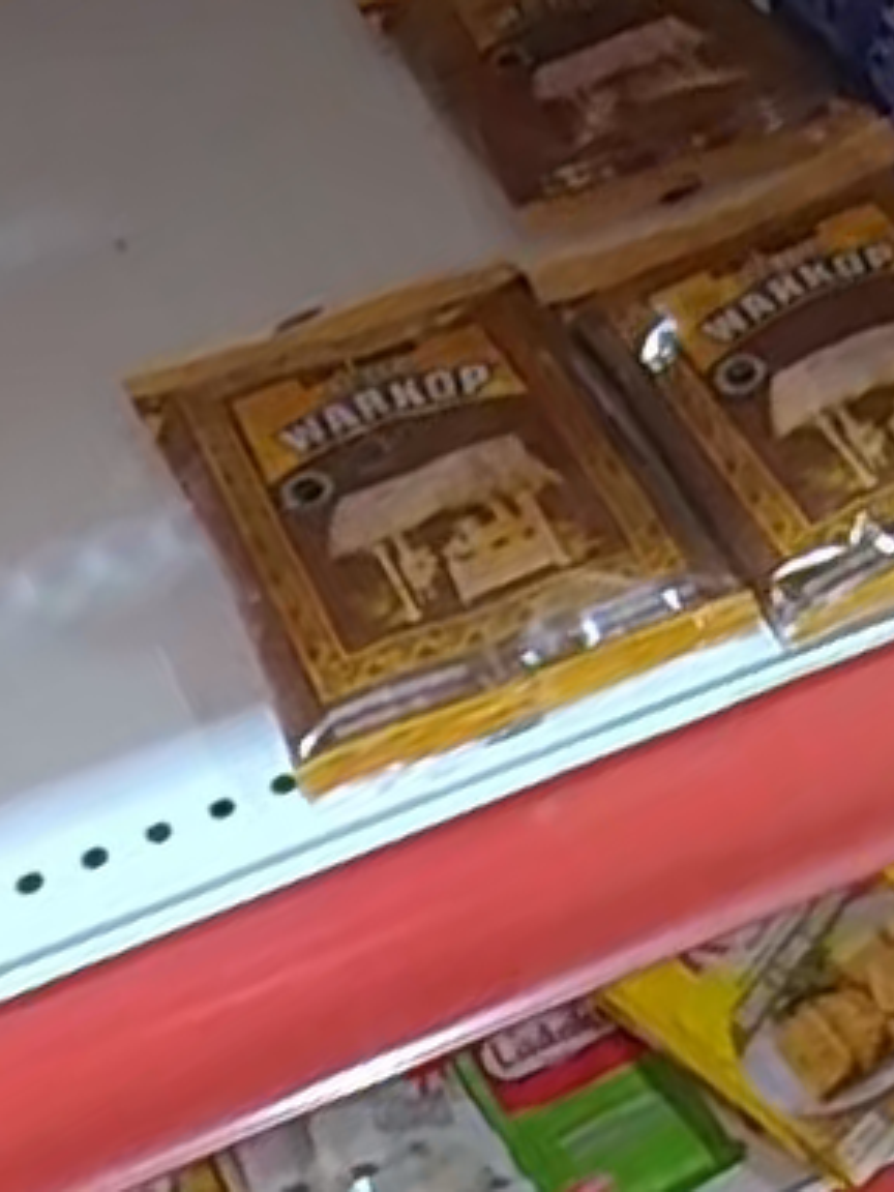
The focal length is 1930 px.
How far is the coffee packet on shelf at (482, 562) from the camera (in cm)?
40.9
